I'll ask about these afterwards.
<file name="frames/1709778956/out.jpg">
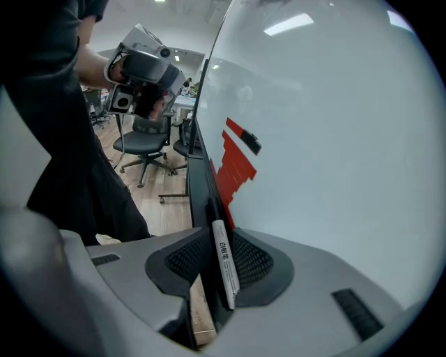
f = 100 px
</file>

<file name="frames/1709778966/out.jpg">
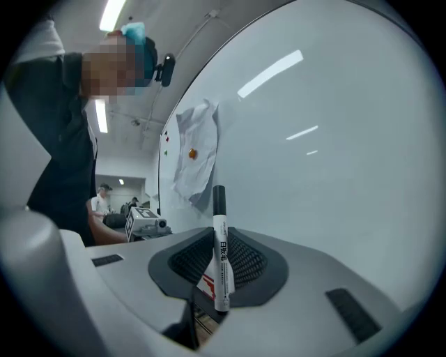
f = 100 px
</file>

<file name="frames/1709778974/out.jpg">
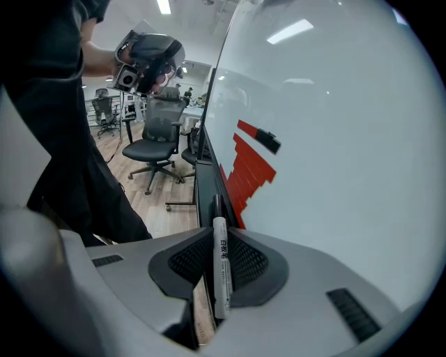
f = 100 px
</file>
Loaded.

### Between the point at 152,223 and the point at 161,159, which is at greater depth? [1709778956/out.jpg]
The point at 161,159

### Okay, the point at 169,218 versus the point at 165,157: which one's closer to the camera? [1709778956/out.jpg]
The point at 169,218

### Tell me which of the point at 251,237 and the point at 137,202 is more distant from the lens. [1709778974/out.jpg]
The point at 137,202

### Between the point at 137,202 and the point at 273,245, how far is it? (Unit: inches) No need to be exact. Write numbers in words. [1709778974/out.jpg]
Fifty-one inches

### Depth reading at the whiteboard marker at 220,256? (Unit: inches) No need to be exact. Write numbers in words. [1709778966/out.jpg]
Four inches

